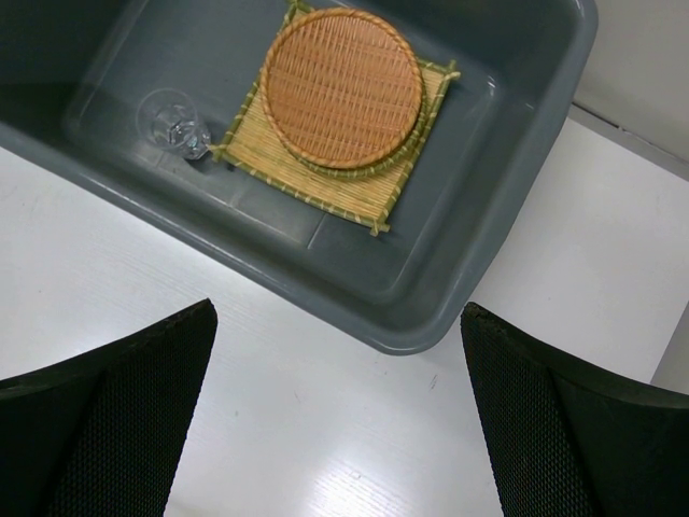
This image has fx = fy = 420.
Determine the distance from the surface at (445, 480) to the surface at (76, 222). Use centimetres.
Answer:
Roughly 52.9 cm
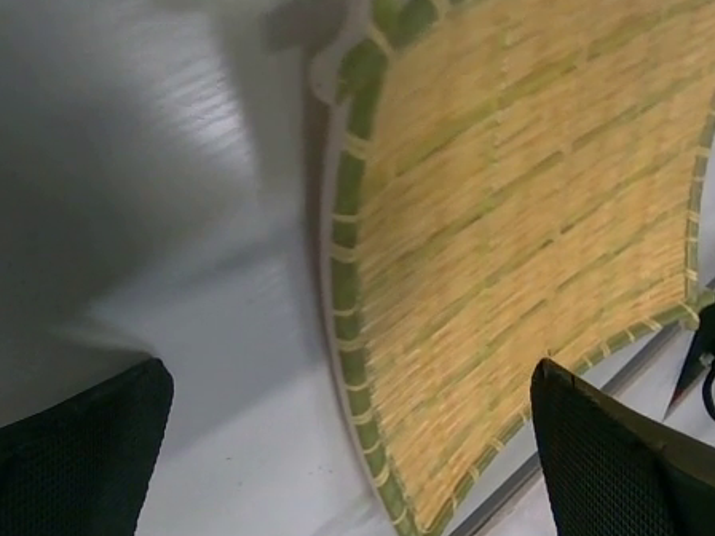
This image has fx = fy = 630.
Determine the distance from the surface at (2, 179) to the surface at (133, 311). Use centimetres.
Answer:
Roughly 3.9 cm
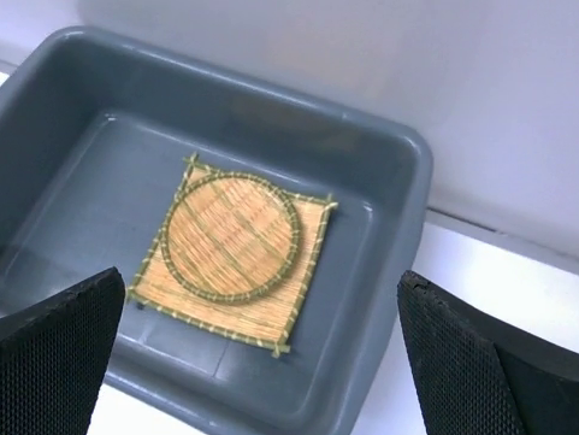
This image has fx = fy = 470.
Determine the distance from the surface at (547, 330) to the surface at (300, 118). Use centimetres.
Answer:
Roughly 40.0 cm
